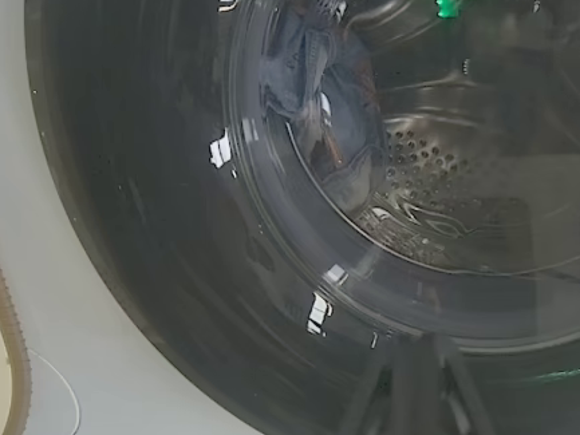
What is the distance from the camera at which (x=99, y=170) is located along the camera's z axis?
1.328ft

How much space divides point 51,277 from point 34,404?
0.418 ft

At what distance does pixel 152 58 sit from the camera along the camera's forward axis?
0.384 meters

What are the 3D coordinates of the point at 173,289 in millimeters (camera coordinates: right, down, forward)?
(-67, 45, 421)

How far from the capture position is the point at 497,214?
0.393 m

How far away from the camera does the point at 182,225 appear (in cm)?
41.2

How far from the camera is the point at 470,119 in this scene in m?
0.382

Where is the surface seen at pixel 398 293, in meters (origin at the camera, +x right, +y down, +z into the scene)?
(0.074, 0.051, 0.429)

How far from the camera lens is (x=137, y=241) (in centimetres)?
41.5

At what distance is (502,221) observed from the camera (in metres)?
0.393

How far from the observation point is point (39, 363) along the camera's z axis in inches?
21.47

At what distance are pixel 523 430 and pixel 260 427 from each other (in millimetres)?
179

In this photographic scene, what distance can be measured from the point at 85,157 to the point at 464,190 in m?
0.221

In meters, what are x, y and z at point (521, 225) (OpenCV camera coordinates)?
(0.145, 0.004, 0.388)

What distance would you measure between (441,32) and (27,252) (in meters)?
0.324

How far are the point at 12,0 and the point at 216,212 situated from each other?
0.553ft

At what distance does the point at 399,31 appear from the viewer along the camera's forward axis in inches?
15.06

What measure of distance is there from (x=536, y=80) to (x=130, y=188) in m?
0.242
